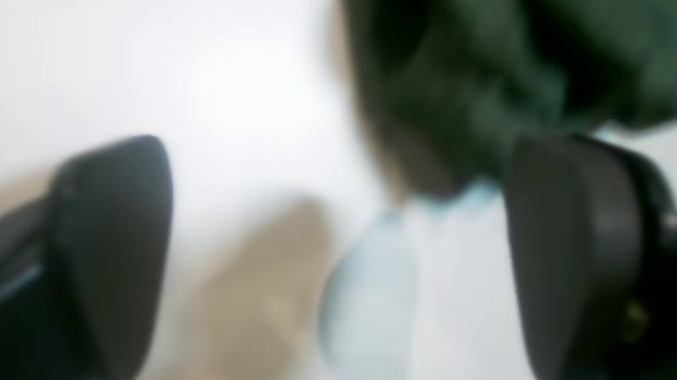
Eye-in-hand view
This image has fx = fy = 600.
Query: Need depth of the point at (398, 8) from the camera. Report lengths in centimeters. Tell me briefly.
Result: The range from the camera to the point at (398, 8) is 15.5 centimeters.
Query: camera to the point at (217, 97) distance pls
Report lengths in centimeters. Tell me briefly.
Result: In camera coordinates, the point at (217, 97) has a depth of 14.1 centimeters.
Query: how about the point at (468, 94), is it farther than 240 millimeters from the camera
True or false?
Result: False.
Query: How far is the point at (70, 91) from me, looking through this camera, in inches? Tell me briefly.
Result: The point at (70, 91) is at a depth of 4.9 inches.
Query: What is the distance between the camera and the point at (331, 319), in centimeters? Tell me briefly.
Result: The estimated depth of the point at (331, 319) from the camera is 15.5 centimeters.
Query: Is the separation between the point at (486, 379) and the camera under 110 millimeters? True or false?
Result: False.
